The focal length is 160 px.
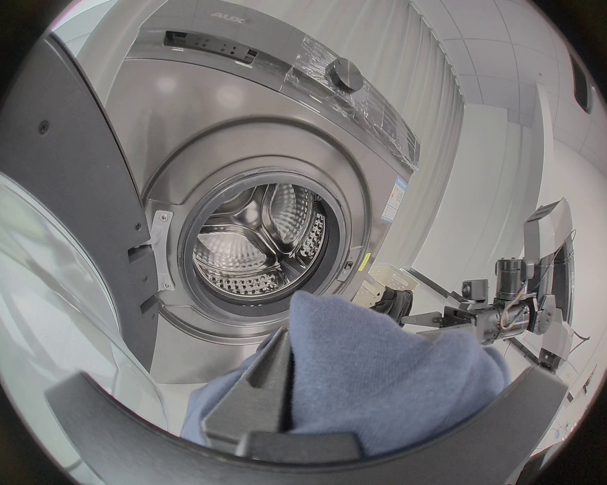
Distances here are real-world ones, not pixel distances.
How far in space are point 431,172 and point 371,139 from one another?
72.34 inches

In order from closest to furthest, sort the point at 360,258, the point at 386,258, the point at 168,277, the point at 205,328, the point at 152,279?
the point at 152,279 → the point at 168,277 → the point at 205,328 → the point at 360,258 → the point at 386,258

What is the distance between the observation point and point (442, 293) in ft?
5.819

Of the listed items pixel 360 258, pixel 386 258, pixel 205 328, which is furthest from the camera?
pixel 386 258

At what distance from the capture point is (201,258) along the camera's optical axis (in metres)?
0.490

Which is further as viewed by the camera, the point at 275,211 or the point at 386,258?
the point at 386,258

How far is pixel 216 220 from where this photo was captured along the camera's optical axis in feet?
1.567

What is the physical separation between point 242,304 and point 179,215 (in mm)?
255

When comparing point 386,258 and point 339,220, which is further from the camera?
point 386,258

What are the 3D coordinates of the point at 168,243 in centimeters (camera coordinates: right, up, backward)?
(-18.7, -0.1, -18.9)

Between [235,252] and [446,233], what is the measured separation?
2.560 meters

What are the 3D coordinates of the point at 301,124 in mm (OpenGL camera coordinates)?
(-2, 164, -198)

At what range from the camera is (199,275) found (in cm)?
29.0

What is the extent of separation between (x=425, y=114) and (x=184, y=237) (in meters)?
1.874

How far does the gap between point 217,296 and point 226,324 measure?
0.211 feet

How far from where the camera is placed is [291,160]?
0.224 m

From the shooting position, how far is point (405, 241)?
171.1 centimetres

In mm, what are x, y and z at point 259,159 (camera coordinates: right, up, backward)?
(-58, 112, -203)

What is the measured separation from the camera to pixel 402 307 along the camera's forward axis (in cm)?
63.4

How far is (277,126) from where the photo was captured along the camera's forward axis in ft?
0.621

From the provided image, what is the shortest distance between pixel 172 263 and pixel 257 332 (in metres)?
0.247

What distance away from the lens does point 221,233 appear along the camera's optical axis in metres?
0.506

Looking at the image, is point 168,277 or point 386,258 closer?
point 168,277
